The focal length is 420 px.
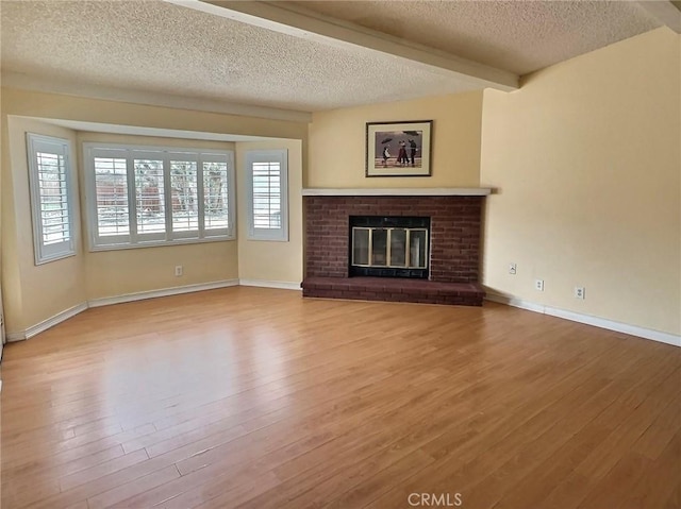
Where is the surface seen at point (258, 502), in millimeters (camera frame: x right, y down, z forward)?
(-360, 1083, 1838)

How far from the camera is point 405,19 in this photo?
2.96 m

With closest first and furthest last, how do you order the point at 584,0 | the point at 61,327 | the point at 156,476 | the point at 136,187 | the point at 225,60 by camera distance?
the point at 156,476 < the point at 584,0 < the point at 225,60 < the point at 61,327 < the point at 136,187

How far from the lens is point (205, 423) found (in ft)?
8.11

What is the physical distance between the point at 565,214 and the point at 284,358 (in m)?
3.16

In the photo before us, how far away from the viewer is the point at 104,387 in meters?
2.93

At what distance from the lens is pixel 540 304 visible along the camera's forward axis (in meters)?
4.63

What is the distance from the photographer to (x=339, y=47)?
122 inches

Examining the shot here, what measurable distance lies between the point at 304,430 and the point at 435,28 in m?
2.93

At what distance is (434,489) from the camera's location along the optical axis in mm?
1916

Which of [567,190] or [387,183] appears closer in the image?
[567,190]

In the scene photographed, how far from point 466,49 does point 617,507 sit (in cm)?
337

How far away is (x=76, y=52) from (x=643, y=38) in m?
4.65

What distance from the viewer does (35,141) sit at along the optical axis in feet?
13.1

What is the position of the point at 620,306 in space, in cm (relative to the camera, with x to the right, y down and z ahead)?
(264, 49, 396)

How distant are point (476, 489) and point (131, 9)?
3287 mm

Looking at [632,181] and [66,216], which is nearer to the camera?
[632,181]

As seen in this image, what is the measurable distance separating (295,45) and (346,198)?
2.41m

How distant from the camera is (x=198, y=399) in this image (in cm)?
277

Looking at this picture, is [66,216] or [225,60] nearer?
[225,60]

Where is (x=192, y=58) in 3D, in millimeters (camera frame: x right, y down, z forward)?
(-1221, -1611, 3463)

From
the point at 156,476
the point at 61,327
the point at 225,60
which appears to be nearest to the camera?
the point at 156,476

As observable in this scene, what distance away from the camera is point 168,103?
458cm
